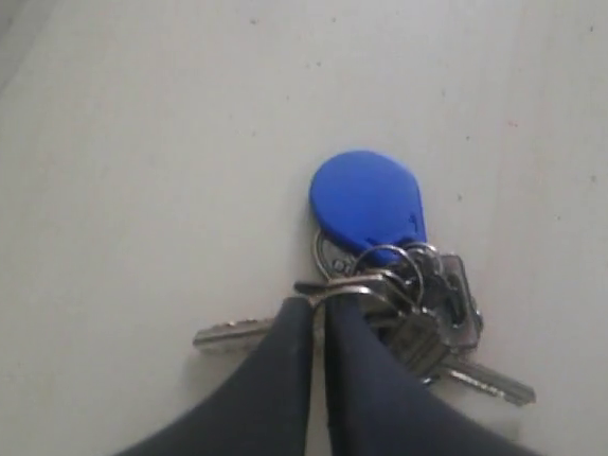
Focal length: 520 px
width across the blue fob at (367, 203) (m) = 0.031
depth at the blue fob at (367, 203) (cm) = 14.3
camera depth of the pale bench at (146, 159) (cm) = 15.7
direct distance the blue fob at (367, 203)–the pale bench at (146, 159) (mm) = 68
